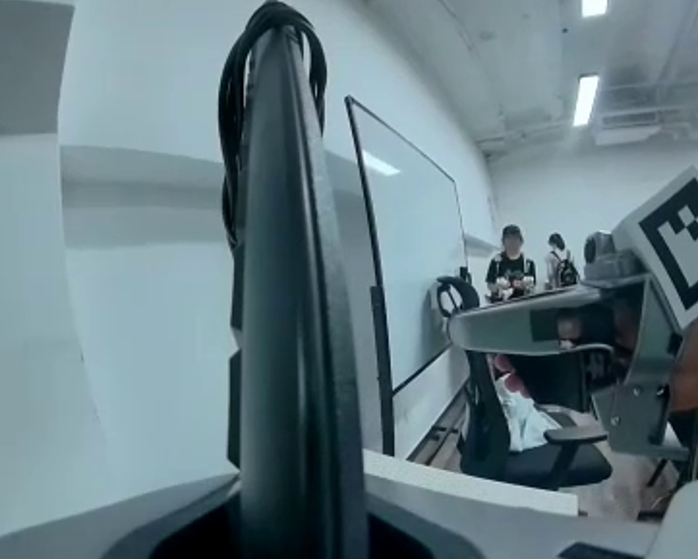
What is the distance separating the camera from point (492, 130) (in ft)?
12.938

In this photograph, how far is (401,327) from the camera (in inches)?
35.46

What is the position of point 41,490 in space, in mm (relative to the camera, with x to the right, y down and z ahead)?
(-428, 294, 199)

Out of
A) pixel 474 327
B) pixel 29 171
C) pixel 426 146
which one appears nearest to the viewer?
pixel 474 327

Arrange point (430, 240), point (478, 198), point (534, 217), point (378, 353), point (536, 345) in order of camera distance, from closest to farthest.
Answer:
point (536, 345), point (378, 353), point (430, 240), point (478, 198), point (534, 217)

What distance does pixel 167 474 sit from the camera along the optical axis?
19.65 inches

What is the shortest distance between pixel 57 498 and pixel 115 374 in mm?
283

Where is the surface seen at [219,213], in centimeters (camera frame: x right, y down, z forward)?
(-34.2, -18.9, 74.5)

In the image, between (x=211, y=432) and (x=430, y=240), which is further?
(x=430, y=240)

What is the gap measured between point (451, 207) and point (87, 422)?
174.3 centimetres

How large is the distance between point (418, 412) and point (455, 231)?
1.154m

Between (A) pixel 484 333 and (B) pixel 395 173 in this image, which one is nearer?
(A) pixel 484 333

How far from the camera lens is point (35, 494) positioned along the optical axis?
190 mm

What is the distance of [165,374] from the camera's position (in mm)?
554

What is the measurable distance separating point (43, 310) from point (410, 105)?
2218 millimetres

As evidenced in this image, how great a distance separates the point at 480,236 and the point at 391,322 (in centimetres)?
259.5

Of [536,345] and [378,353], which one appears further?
[378,353]

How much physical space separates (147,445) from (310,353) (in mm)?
691

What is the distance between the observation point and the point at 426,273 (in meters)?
1.140

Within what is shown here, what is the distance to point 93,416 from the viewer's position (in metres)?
0.299

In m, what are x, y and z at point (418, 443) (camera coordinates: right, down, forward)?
(0.518, 1.087, 1.824)

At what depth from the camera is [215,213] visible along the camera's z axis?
2.408 feet

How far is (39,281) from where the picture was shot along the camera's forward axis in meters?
0.272
